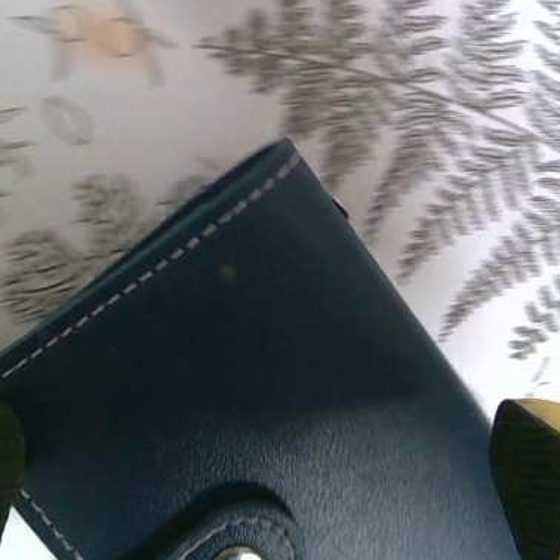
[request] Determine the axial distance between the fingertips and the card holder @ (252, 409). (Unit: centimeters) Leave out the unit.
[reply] 0.7
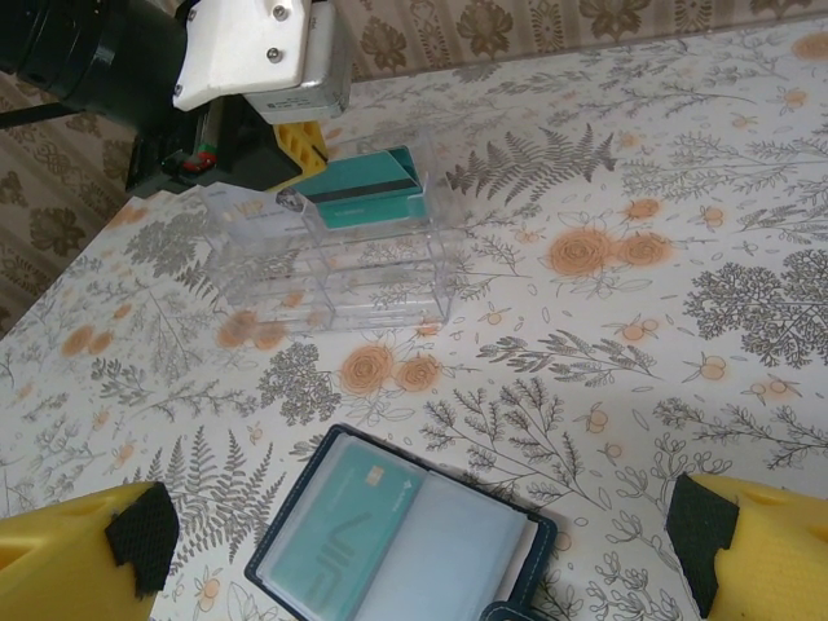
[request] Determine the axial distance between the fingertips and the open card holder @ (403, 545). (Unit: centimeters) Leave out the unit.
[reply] 11.9
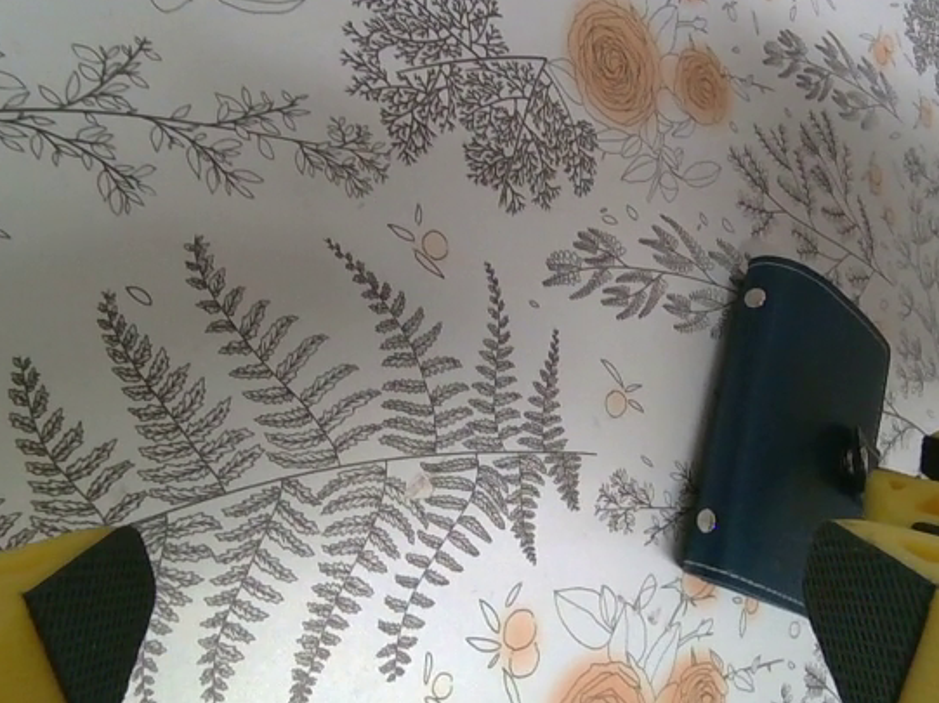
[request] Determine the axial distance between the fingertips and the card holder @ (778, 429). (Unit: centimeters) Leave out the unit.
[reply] 10.3
